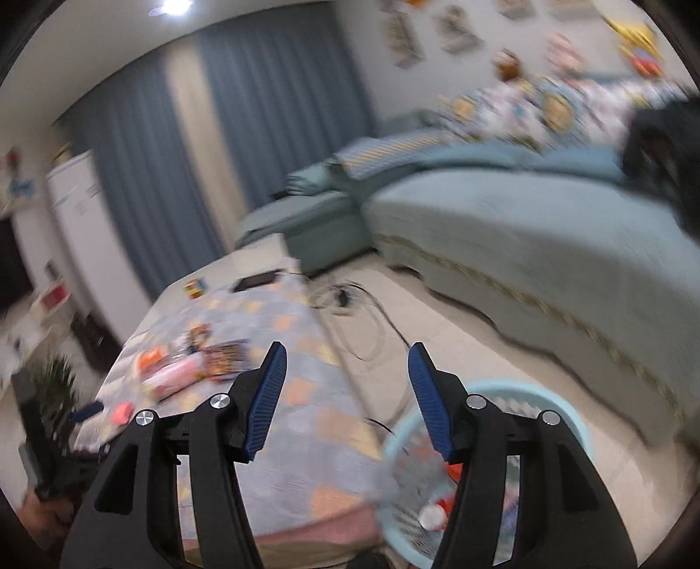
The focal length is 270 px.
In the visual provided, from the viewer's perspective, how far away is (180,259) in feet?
7.05

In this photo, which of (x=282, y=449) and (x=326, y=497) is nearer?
(x=326, y=497)

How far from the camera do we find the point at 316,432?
269mm

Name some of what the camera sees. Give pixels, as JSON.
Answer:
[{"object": "basket", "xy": [568, 419]}]

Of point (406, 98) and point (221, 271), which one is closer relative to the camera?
point (221, 271)

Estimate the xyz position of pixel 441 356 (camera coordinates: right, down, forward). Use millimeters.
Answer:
(292, 233, 811)

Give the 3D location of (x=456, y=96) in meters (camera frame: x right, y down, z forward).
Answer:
(0.589, -1.040, 1.143)

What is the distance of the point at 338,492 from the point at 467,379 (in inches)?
24.26

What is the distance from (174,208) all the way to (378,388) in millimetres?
2282

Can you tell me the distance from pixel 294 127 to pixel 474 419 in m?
2.61

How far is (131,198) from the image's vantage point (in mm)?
1767

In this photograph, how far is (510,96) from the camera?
2.701ft

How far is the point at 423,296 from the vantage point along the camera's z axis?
1.12m

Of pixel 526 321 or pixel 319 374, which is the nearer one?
pixel 319 374

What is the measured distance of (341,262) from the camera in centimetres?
170.8

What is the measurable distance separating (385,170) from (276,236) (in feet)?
2.11

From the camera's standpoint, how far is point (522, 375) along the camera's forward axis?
623 mm

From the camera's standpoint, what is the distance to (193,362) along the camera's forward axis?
40.4cm
